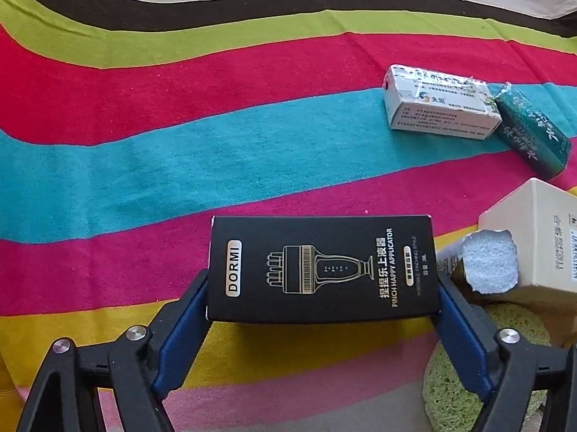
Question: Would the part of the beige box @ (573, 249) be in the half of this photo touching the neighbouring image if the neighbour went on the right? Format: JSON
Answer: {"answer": "yes"}

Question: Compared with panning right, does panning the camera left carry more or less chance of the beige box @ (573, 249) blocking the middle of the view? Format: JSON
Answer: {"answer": "less"}

